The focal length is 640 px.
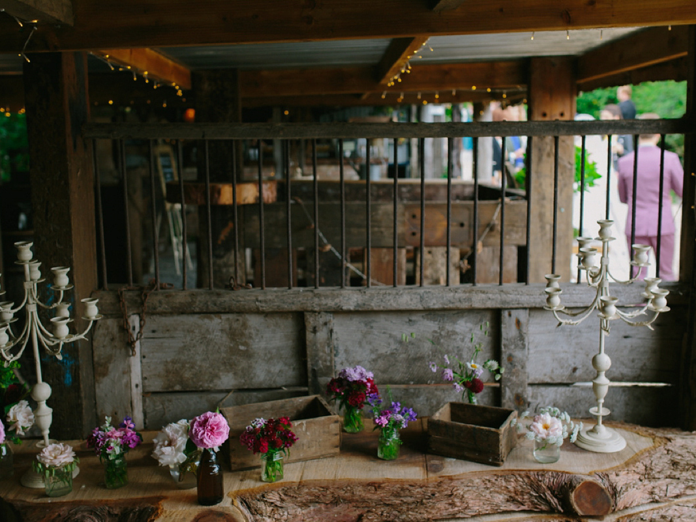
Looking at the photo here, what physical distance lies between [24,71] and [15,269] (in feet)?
15.5

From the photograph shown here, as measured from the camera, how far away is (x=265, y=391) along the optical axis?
312 centimetres

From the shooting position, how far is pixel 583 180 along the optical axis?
9.92ft

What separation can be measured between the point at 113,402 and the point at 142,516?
2.81 feet

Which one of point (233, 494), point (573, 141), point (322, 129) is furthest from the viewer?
point (573, 141)

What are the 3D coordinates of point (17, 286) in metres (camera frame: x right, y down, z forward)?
(-3.63, 0.28, 6.98)

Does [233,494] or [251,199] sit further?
[251,199]

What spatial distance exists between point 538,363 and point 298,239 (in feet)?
6.77

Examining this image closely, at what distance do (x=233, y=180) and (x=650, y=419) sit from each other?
2350 mm

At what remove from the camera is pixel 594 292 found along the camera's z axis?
119 inches

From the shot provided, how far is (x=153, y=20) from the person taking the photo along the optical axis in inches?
105

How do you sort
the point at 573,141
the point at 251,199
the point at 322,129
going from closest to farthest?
the point at 322,129
the point at 251,199
the point at 573,141

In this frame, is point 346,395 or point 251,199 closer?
point 346,395

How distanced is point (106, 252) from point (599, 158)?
832cm

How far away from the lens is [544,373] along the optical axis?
3.13 metres

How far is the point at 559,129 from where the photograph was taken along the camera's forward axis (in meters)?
2.97

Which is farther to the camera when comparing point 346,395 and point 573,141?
point 573,141

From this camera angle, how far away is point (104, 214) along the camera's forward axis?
22.6 feet

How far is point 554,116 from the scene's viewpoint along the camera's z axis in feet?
15.4

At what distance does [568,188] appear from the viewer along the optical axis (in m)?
4.71

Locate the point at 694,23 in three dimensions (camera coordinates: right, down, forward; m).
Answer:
(1.50, -1.02, 2.75)

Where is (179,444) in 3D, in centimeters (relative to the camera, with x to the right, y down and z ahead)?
(-64, 70, 242)

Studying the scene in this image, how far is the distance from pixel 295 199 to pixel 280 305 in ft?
6.88
